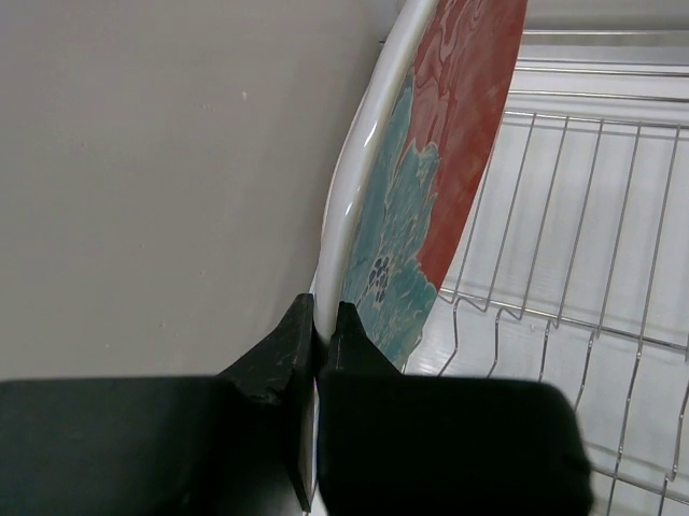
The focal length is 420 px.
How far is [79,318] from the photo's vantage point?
0.247 meters

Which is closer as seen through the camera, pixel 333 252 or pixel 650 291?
pixel 333 252

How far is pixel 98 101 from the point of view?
0.749 feet

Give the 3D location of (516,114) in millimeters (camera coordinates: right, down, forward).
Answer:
(177, -152, 432)

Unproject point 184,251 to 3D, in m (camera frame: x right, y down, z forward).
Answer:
(-0.118, -0.008, 0.311)

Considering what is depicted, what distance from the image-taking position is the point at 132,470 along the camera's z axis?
3.0cm

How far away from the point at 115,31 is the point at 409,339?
24.0 centimetres

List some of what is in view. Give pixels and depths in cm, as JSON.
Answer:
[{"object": "plate", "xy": [458, 152], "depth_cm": 22.4}, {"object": "rack", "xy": [588, 215], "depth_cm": 38.6}]

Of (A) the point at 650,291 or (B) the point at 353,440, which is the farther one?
(A) the point at 650,291

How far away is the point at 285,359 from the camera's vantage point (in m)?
0.090

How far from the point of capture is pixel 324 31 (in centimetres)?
40.8

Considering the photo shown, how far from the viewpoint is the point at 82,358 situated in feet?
0.835

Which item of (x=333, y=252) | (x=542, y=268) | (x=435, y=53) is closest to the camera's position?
(x=333, y=252)

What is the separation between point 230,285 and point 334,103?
22.8cm

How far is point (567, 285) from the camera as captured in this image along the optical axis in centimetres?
37.6

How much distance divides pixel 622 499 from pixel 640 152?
29.8 centimetres

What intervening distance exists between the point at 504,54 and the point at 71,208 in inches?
9.69

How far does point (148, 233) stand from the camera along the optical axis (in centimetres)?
27.8
